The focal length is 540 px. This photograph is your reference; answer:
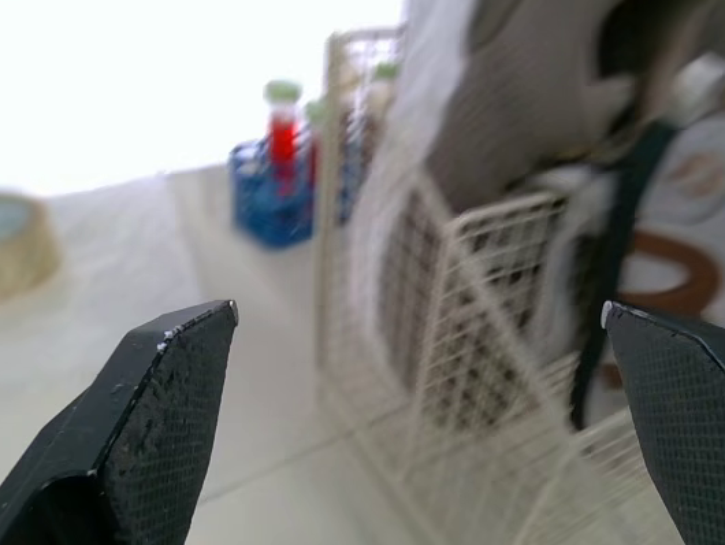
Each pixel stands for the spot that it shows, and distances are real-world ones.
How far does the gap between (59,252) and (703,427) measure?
52.7 centimetres

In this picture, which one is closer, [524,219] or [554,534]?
[524,219]

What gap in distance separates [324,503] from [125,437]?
10.90 inches

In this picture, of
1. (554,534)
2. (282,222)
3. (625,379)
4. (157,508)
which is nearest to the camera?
(157,508)

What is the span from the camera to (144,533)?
2.56 inches

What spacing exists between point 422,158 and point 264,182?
1.085ft

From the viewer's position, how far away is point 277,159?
517mm

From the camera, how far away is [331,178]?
0.249m

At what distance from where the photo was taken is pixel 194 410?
7.9 cm

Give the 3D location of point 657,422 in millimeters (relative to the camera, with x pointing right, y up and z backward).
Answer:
(46, -23, -82)

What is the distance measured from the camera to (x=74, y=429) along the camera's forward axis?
61mm

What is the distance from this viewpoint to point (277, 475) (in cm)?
32.6

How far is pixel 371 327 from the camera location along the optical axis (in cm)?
25.2

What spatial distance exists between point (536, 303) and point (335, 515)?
6.83 inches

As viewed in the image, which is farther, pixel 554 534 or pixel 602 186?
pixel 554 534

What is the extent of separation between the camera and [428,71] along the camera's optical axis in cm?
20.6

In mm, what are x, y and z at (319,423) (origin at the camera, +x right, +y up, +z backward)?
(-28, -100, -359)

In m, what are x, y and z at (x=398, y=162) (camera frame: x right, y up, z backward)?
(0.015, 0.045, -0.222)

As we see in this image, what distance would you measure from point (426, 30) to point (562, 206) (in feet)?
0.278

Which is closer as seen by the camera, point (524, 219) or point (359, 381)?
point (524, 219)

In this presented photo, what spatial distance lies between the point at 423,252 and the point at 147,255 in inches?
14.00

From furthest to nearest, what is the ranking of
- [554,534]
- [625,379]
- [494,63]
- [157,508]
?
[554,534], [494,63], [625,379], [157,508]

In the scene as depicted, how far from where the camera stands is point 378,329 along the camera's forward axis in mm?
252
